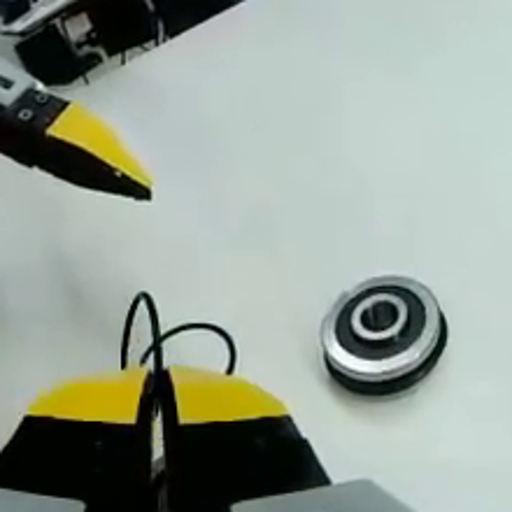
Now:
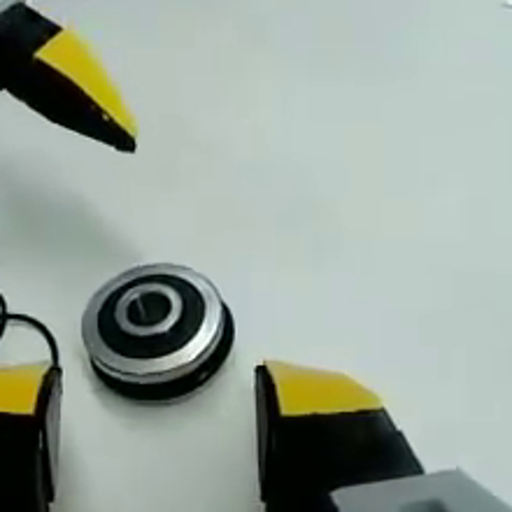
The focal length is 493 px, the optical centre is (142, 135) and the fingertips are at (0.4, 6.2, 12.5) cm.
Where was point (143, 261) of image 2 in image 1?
[350, 278]
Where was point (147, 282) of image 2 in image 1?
[377, 293]
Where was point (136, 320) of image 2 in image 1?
[368, 325]
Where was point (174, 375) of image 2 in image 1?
[401, 373]
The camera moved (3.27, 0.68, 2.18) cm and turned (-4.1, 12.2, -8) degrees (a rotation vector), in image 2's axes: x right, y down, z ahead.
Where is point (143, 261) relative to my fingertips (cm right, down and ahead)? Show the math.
In image 1: (350, 278)
Lens distortion: too large to triangulate
Estimated depth ≈ 17.7 cm
Right of the camera = (x - centre x) × depth / focal length = (143 - 142) × 17.7 / 493 = 0.0 cm
Down from the camera = (y - centre y) × depth / focal length = (261 - 135) × 17.7 / 493 = 4.5 cm
From the fingertips = (right, down, depth) - fingertips = (0.0, 4.5, 17.7) - (0.4, 6.2, 12.5) = (-0.4, -1.7, 5.2) cm
Between the fingers? no
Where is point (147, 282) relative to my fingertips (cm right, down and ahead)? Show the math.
In image 1: (377, 293)
Lens distortion: too large to triangulate
Estimated depth ≈ 14.3 cm
Right of the camera = (x - centre x) × depth / focal length = (147 - 142) × 14.3 / 493 = 0.1 cm
Down from the camera = (y - centre y) × depth / focal length = (282 - 135) × 14.3 / 493 = 4.3 cm
From the fingertips = (right, down, depth) - fingertips = (0.1, 4.3, 14.3) - (0.4, 6.2, 12.5) = (-0.3, -1.9, 1.8) cm
Between the fingers? no
